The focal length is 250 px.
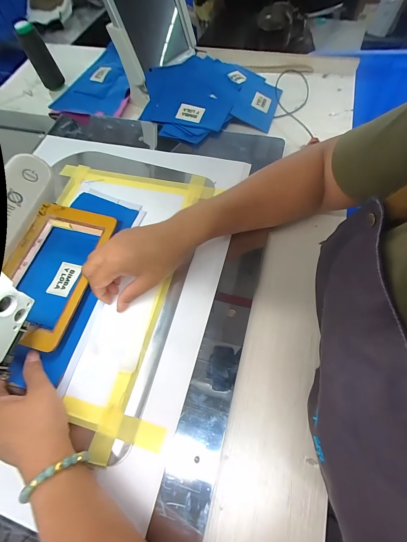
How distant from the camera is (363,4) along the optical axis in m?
1.595

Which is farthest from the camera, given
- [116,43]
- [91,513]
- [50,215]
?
[116,43]

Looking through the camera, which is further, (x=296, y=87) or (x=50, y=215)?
(x=296, y=87)

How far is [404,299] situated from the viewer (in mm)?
182

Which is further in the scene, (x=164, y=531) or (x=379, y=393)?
(x=164, y=531)

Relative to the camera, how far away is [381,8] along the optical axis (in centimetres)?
160.8

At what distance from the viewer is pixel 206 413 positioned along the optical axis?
0.275 m

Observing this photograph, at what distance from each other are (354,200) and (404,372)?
0.729ft

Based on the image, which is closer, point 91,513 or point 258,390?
point 91,513

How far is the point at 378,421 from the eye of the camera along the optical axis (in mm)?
158

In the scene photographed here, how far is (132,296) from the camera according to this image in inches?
12.20

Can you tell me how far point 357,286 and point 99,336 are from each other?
0.288 metres

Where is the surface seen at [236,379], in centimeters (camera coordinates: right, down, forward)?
(3.9, 12.7, 28.9)

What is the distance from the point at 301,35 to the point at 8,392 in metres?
1.597

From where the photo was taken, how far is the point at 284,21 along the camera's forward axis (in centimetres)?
104.5

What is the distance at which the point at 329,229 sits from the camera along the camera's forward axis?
14.52 inches

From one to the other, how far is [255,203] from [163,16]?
514 millimetres

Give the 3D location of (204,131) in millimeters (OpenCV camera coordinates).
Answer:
(2, -248, 441)

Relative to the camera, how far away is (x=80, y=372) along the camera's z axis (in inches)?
11.71

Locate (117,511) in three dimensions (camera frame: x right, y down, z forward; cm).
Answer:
(-7.6, 21.3, 21.8)

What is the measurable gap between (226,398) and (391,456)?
0.539 feet

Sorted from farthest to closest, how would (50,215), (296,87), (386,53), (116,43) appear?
(386,53), (296,87), (116,43), (50,215)

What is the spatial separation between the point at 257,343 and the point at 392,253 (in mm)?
172
